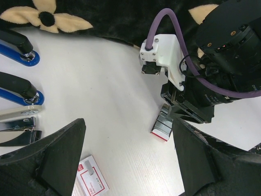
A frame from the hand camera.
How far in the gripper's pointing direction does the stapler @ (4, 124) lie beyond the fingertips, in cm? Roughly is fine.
Roughly 7 cm.

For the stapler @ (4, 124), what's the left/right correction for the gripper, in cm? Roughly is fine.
Left 21 cm.

